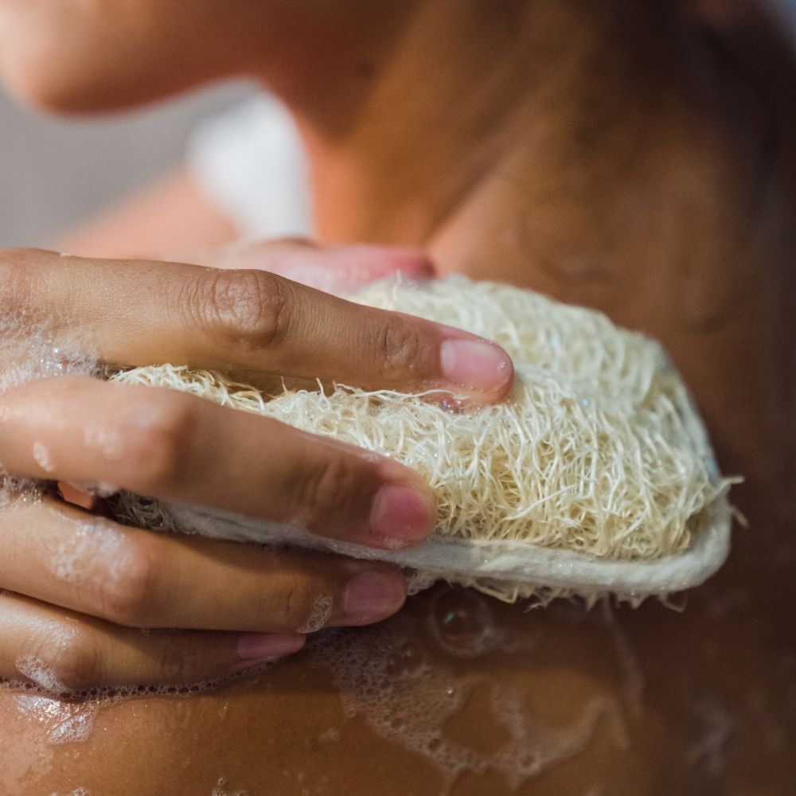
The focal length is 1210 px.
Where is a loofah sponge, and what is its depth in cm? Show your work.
Pixel: (515, 458)
Opposite edges: (119, 376), (730, 481)
Span in the image = √((730 - 119)² + (481 - 376)²) = 620 px
Actual span ≈ 12.0 cm
Distance from the camera = focal length × actual span / span in the image = 1210 × 12.0 / 620 = 23.4 cm
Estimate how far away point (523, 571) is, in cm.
23.0
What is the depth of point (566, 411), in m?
0.239
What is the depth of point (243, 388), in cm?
22.8
